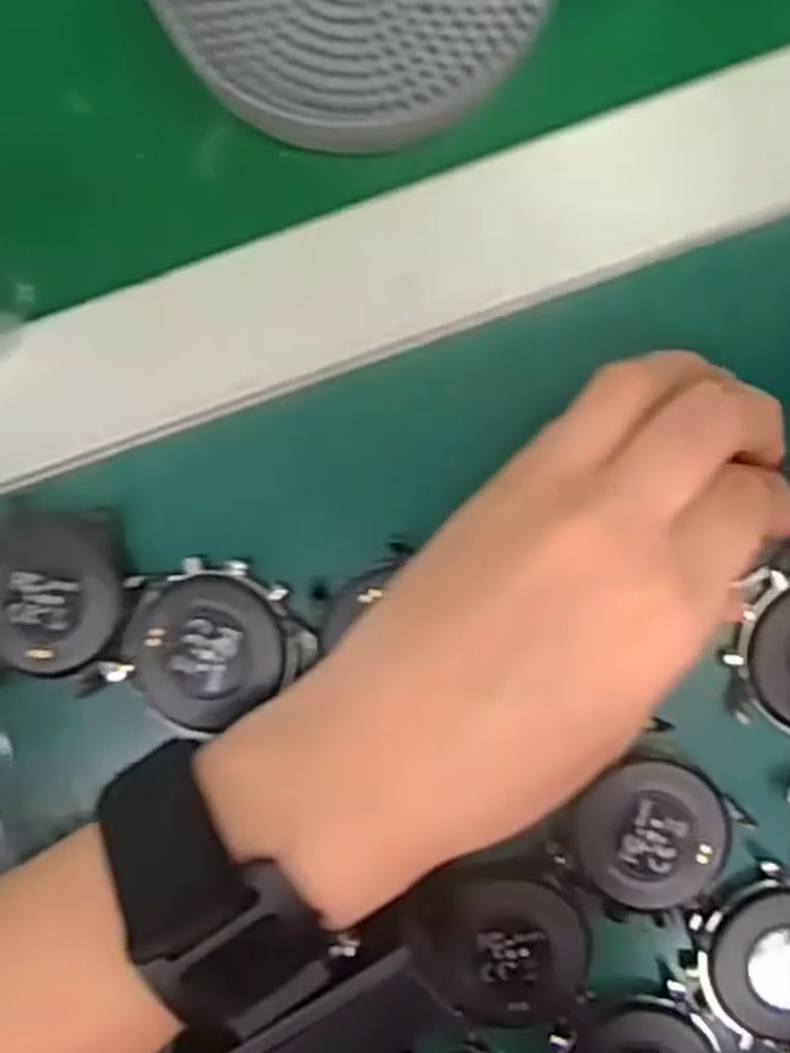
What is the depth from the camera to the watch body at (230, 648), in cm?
28.0
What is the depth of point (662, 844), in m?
0.28
